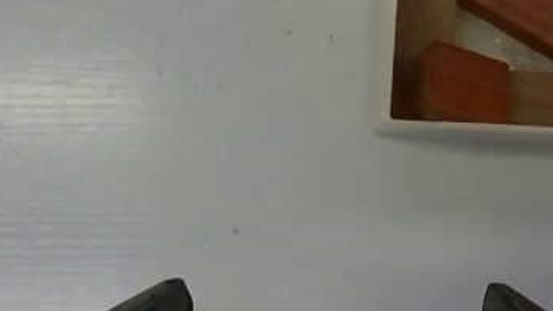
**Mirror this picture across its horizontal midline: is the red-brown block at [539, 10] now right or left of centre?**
right

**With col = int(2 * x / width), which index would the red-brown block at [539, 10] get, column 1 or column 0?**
column 1

